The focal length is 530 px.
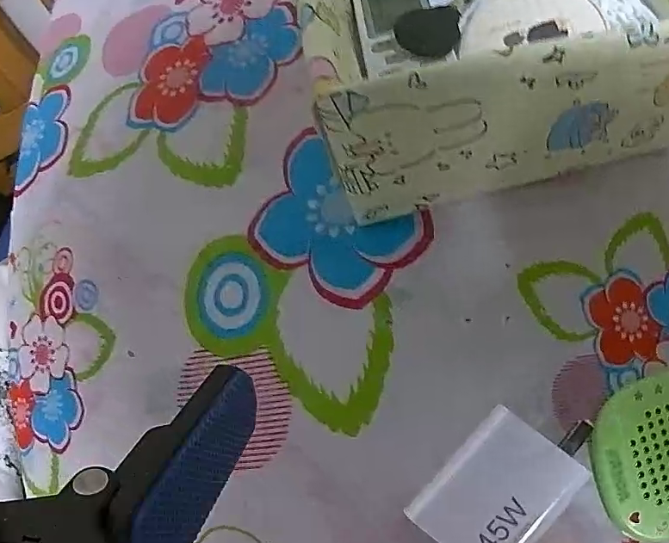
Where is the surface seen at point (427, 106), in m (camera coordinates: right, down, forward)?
(0.029, -0.053, 0.161)

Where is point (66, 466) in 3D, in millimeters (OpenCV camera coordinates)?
(-147, 103, 241)

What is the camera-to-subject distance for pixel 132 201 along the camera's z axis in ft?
0.922

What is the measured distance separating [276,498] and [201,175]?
16.4cm

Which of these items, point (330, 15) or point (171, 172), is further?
point (171, 172)

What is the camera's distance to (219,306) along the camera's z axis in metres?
0.248

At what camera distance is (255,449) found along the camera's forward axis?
223mm

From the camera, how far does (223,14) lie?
1.046ft

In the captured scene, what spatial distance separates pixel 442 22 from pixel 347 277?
0.130 m

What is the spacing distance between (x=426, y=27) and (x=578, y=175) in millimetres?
102

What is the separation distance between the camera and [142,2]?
346mm

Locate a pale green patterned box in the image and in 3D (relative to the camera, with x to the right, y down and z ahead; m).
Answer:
(549, 128), at (0.080, -0.054, 0.182)

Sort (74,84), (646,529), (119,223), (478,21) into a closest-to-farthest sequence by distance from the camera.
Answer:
(646,529)
(478,21)
(119,223)
(74,84)

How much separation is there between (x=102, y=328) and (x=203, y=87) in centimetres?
14.8

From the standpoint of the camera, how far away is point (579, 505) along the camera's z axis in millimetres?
183

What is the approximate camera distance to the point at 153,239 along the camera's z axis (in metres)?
0.269

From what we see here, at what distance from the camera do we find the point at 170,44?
0.320 m

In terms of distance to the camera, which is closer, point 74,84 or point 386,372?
point 386,372

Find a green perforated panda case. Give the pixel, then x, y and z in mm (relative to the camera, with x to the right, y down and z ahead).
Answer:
(657,481), at (124, 90, 173)
